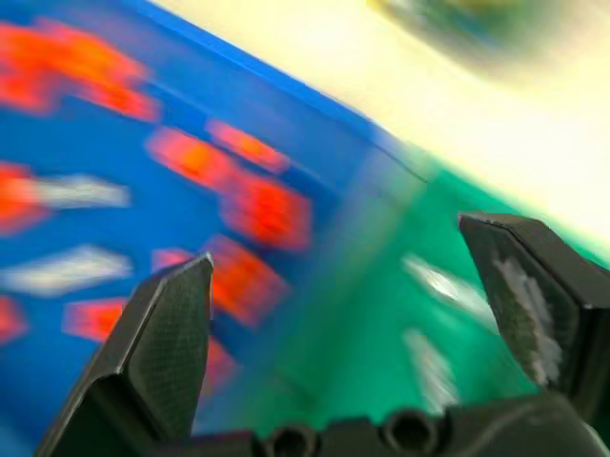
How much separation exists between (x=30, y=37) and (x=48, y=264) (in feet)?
0.49

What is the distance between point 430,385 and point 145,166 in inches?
7.80

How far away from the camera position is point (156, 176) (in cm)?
21.6

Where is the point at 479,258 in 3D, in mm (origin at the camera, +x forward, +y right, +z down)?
(91, 44, 7)

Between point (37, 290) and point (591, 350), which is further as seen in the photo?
point (37, 290)

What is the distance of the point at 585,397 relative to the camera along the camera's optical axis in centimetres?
6.3

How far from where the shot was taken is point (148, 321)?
0.07 m

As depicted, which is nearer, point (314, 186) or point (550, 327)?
point (550, 327)

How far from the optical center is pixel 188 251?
0.20 meters

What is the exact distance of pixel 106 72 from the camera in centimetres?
23.3

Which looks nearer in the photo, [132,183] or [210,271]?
[210,271]

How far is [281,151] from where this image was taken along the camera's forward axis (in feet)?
0.76

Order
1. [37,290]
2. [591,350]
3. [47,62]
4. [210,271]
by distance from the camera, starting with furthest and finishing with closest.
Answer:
[47,62] > [37,290] > [210,271] > [591,350]

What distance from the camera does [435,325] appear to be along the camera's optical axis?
207 millimetres

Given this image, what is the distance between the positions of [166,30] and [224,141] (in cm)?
9.3

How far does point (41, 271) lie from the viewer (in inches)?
7.25

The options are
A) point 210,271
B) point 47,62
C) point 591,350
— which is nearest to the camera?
point 591,350

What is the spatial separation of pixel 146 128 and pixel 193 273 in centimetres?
16.6

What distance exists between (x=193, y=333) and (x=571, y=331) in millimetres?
74

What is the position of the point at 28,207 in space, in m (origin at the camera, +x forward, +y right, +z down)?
(0.196, -0.144, -0.011)

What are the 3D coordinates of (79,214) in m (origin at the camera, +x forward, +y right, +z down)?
(0.200, -0.118, -0.007)

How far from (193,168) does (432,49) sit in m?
0.21

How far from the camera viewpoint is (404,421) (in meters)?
0.05
